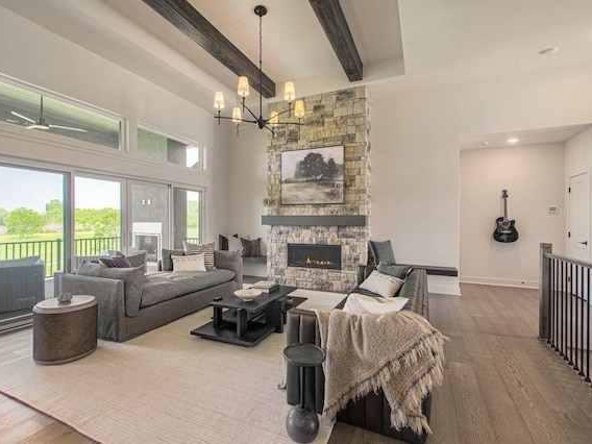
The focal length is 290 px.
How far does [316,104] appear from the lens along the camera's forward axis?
563 cm

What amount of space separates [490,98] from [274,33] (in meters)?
3.70

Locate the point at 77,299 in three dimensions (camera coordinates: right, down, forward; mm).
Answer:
(-2069, 737, 2768)

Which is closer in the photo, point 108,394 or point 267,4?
point 108,394

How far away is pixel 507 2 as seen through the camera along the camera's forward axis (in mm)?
3062

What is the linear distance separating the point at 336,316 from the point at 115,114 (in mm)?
4714

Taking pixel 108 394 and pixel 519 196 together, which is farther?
pixel 519 196

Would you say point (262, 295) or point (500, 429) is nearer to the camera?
point (500, 429)

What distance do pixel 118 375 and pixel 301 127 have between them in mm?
4916

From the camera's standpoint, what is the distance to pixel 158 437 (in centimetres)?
172

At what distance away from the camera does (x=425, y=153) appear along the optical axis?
533 centimetres

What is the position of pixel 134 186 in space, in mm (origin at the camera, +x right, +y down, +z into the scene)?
(-2758, -615, 5005)

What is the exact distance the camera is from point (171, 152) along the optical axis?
576cm

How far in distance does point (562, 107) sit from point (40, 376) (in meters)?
7.21

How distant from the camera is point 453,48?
155 inches

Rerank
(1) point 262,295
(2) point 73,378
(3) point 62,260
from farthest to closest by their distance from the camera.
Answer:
1. (3) point 62,260
2. (1) point 262,295
3. (2) point 73,378

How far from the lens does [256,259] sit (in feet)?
21.6

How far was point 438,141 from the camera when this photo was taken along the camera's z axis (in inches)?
207

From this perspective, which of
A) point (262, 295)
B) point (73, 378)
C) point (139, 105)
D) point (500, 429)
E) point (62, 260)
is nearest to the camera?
point (500, 429)

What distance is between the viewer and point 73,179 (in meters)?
4.04

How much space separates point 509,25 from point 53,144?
19.0 feet

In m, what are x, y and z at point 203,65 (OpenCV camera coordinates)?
(-1.59, -2.71, 5.04)

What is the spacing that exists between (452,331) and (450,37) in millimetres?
3623
